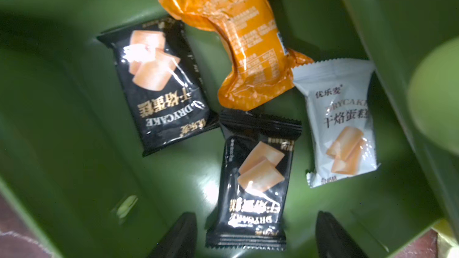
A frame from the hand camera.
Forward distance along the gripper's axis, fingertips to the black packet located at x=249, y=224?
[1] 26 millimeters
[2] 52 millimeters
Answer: 1
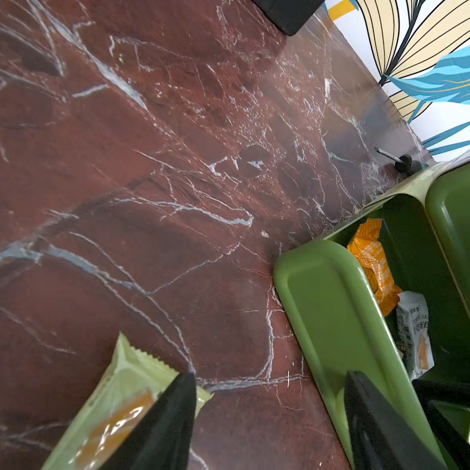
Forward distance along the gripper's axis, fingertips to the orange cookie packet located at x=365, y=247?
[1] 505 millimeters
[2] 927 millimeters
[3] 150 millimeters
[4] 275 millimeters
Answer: 3
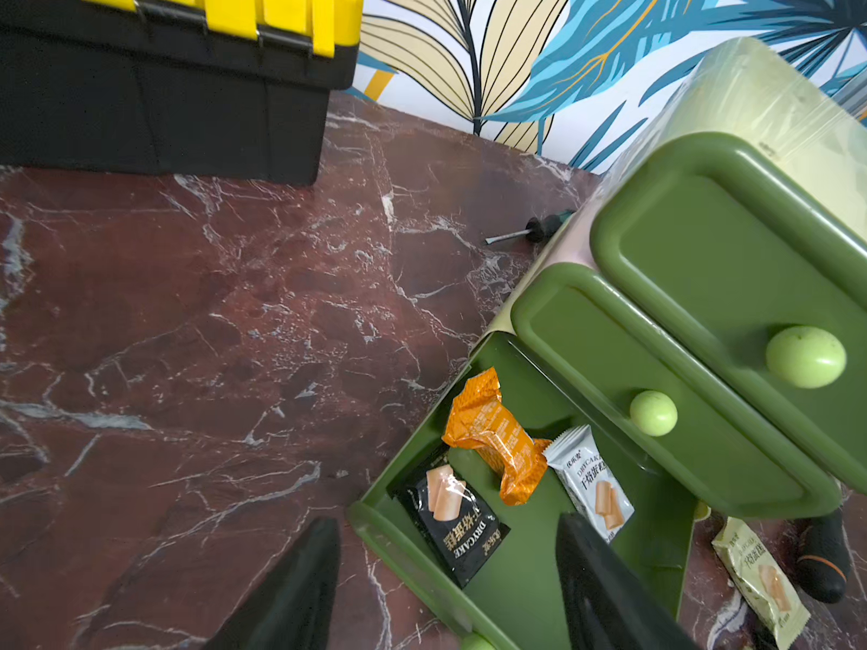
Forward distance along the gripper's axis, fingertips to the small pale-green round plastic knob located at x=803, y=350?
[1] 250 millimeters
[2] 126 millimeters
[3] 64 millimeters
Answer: 3
